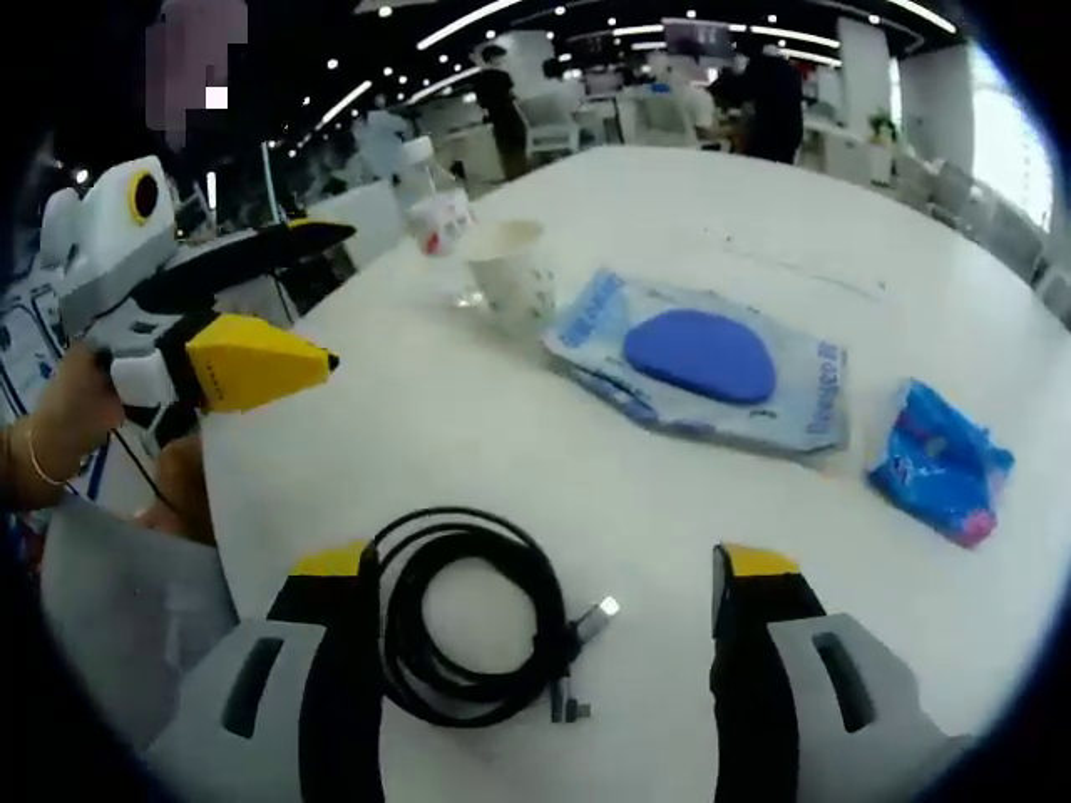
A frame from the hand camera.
the bottle range from camera = 26.3 centimetres
distance the cup at (514, 266) to the bottle at (432, 199) = 11.2 centimetres
the cup_width = 5.5 centimetres
the cup range from camera = 23.7 centimetres
